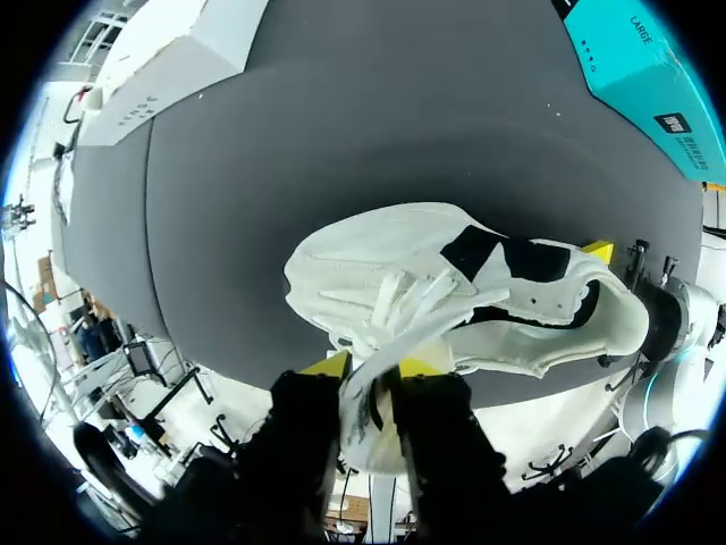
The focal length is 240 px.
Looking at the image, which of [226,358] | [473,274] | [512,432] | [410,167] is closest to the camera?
[473,274]

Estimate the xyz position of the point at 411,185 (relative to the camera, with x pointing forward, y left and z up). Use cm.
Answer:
(18.7, -3.5, 6.7)

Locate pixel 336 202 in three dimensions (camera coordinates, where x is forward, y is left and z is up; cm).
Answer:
(19.8, 2.7, 5.5)

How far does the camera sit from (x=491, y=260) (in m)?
0.13

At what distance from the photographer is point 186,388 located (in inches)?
58.81

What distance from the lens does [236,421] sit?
1.51 m

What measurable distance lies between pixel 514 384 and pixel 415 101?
1.070 ft

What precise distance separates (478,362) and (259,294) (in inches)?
8.49

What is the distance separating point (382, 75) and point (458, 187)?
12.3 centimetres

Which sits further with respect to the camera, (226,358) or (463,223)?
(226,358)

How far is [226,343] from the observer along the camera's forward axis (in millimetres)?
259

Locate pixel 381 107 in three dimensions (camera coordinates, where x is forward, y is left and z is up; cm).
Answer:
(17.2, -1.1, 13.7)

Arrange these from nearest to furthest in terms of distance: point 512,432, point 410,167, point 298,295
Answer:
point 298,295, point 410,167, point 512,432

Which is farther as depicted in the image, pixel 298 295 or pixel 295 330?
pixel 295 330

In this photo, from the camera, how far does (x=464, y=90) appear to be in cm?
15.7

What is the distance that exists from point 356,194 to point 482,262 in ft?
0.38

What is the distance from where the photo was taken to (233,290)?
0.771 ft

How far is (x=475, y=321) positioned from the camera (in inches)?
6.87

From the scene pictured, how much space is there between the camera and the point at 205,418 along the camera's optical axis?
5.279 ft

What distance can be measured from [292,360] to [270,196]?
179 mm

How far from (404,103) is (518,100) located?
0.11 m

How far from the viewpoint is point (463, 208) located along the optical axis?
187 millimetres

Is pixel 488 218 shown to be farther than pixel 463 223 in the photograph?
Yes
